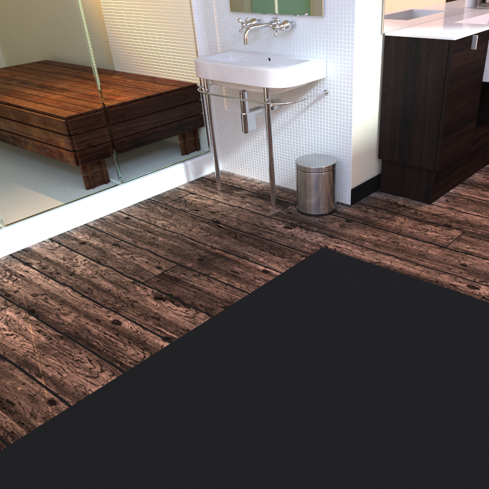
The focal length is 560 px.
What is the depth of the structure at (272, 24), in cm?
275.6
